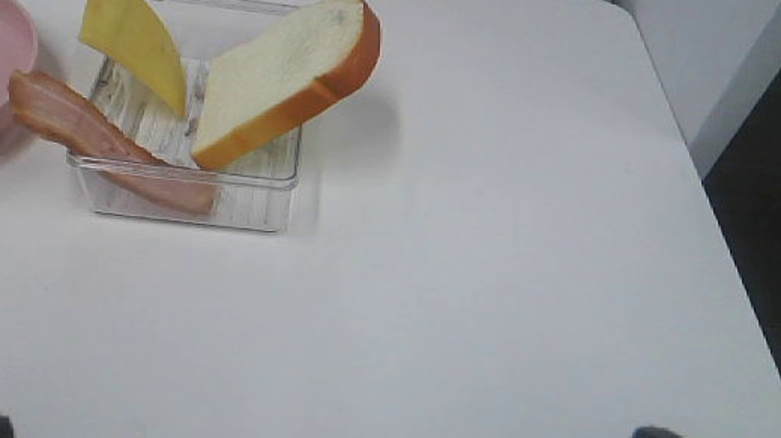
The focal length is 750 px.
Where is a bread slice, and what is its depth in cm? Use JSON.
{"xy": [316, 56], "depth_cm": 44.5}
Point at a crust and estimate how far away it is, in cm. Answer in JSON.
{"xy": [332, 86], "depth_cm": 42.9}
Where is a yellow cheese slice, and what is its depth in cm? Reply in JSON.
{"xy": [122, 26], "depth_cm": 49.1}
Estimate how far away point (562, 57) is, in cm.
60.1
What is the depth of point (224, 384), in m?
0.390
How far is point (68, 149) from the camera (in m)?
0.419
